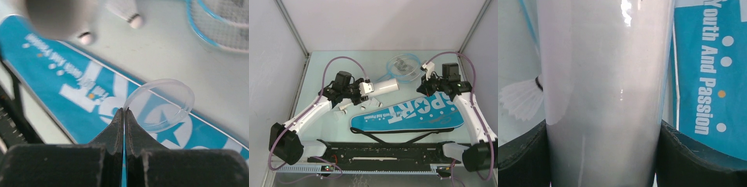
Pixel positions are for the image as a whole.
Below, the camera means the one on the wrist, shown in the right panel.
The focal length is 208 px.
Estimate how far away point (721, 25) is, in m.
0.246
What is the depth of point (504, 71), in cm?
37.0
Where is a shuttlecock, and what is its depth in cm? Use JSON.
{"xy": [522, 98], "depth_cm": 29.9}
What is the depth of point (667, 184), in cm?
10.4
